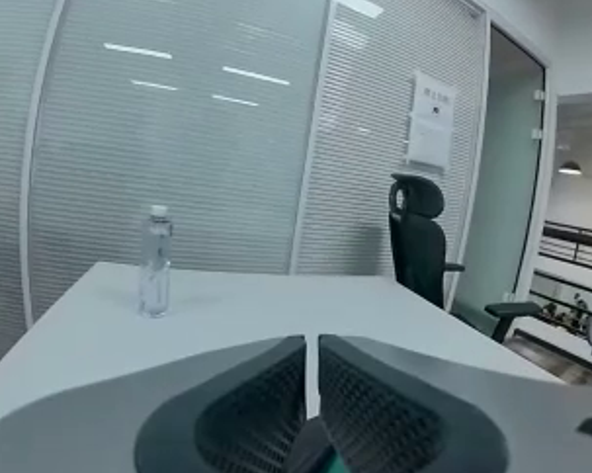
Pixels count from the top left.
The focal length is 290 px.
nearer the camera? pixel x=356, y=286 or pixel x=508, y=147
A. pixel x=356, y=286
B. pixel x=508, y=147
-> A
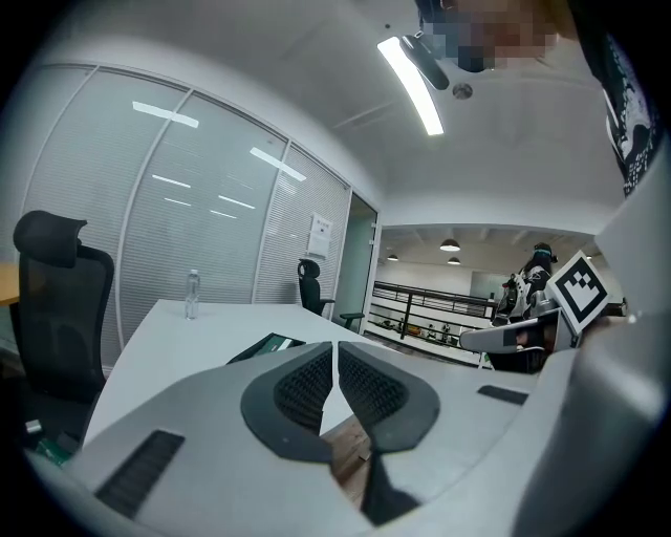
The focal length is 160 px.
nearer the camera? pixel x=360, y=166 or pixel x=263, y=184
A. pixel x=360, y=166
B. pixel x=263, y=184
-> B
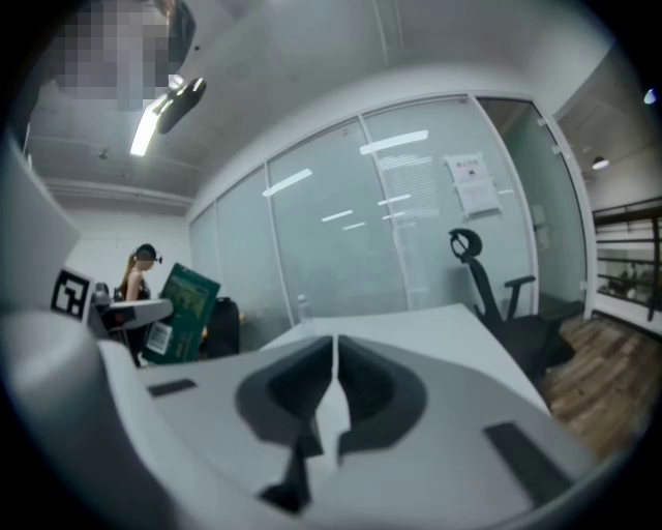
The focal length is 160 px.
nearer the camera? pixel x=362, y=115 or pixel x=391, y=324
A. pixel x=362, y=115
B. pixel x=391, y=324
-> B
